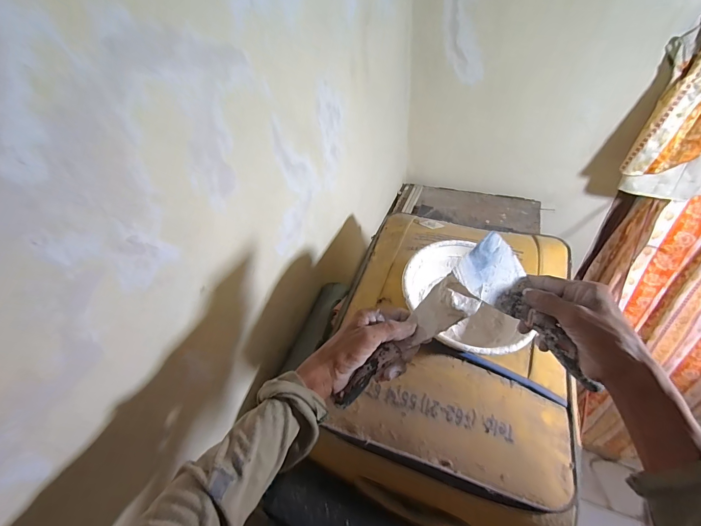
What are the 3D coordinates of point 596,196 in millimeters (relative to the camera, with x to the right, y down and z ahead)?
(861, -233, 1208)

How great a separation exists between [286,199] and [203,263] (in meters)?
0.22

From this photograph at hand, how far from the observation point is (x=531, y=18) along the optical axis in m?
1.00

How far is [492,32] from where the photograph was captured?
104.5 centimetres

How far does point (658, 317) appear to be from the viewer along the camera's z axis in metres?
1.36

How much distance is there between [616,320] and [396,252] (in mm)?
412

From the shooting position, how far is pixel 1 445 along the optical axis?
293mm

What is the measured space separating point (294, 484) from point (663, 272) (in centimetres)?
150.8

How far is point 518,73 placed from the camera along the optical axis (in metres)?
1.11

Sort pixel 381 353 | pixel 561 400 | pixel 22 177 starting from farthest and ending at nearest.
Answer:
pixel 561 400
pixel 381 353
pixel 22 177

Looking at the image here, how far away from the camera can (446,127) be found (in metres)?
1.26

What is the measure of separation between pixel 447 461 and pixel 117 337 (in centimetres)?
43.9

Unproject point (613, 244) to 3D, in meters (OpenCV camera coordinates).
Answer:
(0.950, -0.067, 1.246)

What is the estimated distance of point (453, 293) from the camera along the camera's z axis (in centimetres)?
37.4

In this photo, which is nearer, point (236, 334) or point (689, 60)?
point (236, 334)

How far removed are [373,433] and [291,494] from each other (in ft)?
0.58

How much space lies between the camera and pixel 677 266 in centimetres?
125.5

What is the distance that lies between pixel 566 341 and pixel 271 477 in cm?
33.8

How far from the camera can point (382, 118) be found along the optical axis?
1047 millimetres

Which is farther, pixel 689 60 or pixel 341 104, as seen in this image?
pixel 689 60

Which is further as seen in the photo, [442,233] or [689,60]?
[689,60]

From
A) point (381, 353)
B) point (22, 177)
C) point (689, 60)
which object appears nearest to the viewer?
point (22, 177)

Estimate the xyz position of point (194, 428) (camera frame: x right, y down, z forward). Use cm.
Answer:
(-23.3, 24.7, 51.7)
